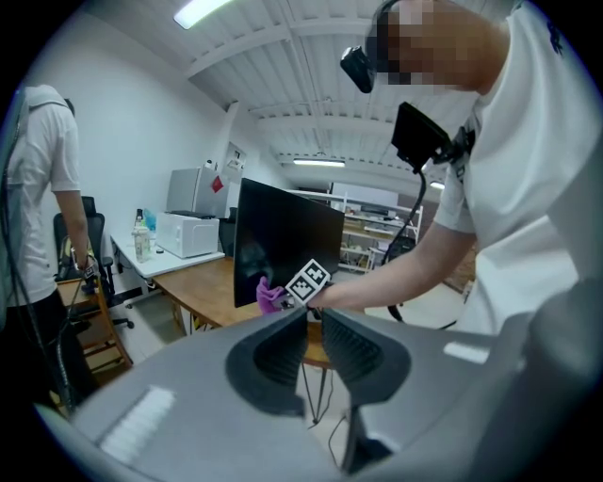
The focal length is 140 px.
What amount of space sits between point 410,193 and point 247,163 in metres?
3.75

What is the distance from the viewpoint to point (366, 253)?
2.92m

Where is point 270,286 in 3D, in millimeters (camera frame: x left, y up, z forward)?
(108, -150, 433)

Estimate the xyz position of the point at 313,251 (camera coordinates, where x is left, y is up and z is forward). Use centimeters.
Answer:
(-3.4, -5.0, 57.8)

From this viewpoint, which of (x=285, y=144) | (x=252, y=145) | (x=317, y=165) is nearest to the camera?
(x=252, y=145)

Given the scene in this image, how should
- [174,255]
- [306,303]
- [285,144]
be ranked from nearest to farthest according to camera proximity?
[306,303] → [174,255] → [285,144]

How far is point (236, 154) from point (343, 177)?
253.7 centimetres

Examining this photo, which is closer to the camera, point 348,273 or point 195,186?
point 195,186

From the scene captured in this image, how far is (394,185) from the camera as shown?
10.185ft

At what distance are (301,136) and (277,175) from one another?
1324 millimetres

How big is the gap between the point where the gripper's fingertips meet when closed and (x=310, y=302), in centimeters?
26.1

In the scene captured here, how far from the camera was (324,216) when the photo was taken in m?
0.60

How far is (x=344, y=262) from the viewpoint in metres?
3.20

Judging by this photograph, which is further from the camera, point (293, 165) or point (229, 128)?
point (293, 165)

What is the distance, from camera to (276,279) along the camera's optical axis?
447 mm

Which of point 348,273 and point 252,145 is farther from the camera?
point 348,273

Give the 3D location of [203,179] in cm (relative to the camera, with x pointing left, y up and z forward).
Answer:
(98.2, 58.7, 115.8)

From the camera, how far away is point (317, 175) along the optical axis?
3555 millimetres

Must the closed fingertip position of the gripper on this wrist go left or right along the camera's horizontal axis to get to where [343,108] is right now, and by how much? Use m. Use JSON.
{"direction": "right", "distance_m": 0.521}

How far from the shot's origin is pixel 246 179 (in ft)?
1.05

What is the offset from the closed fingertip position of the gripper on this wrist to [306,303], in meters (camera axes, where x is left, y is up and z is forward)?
(0.004, -0.107, 0.228)

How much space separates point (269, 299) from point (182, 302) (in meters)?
0.36

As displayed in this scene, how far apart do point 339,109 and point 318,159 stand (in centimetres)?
108.2

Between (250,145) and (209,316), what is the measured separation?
2.56 metres

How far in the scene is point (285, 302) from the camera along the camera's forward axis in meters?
0.39

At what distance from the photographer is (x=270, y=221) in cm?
39.9

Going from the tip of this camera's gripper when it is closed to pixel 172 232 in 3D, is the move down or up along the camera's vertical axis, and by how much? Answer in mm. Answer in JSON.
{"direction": "up", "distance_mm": 100}
